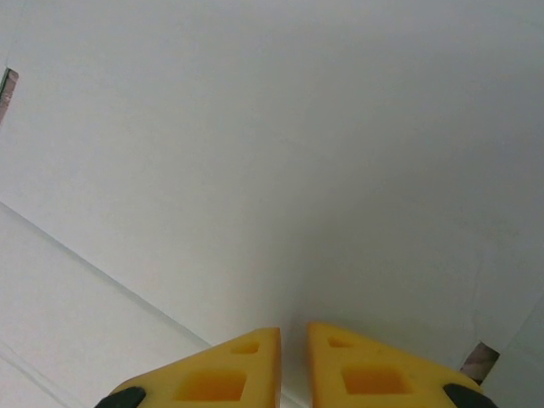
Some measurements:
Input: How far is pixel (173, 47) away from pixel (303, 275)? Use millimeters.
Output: Roughly 68 mm.
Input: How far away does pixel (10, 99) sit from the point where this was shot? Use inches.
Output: The depth is 4.8 in.
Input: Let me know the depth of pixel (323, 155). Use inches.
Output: 3.7 in or so.
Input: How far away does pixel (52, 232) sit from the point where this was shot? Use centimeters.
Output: Its depth is about 12.0 cm.
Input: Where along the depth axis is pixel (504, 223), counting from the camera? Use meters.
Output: Roughly 0.083 m from the viewpoint.
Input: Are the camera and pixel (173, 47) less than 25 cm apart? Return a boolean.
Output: True
